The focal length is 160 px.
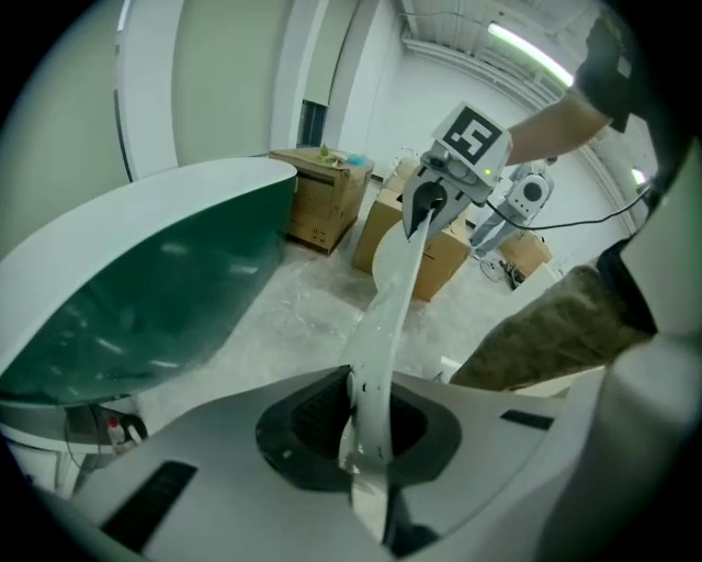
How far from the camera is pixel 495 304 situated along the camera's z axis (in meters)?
1.304

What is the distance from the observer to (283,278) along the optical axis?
0.884 m

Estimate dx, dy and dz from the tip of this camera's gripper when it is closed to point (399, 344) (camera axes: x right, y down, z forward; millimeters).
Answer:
(237, 272, 689)

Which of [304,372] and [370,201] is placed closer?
[304,372]

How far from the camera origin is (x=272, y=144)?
106.9 cm

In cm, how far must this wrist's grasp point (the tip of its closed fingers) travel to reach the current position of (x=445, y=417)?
6.8

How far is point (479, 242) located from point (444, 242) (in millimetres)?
1724

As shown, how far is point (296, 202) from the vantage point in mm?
870

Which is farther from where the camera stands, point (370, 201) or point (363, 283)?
point (370, 201)

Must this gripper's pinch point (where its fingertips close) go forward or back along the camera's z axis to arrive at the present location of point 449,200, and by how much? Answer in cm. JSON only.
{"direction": "forward", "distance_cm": 8.2}

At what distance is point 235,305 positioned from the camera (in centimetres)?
56.2

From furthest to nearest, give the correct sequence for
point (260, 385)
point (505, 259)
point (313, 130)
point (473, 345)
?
point (505, 259)
point (313, 130)
point (473, 345)
point (260, 385)

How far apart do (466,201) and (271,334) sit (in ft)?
2.542

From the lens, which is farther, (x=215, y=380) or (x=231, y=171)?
(x=231, y=171)

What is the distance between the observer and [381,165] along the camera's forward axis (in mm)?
2742

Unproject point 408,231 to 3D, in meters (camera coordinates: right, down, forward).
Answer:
(0.087, -0.076, 0.240)

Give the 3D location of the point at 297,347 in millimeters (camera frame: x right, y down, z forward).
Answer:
(-230, 285, 659)

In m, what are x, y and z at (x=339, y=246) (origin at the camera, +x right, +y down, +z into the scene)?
(-0.092, -0.255, 1.212)

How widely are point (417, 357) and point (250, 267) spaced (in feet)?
2.839

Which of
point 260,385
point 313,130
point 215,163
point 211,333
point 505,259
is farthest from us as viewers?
point 505,259

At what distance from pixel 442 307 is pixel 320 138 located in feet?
7.509

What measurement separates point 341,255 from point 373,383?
1089 mm

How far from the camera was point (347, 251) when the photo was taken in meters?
1.191

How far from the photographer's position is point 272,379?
0.542 metres

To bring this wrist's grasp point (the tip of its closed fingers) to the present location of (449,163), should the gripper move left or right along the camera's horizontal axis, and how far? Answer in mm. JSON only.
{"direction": "right", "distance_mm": 112}

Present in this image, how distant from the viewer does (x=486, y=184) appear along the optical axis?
0.497 feet

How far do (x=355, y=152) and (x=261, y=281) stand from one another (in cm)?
251.7
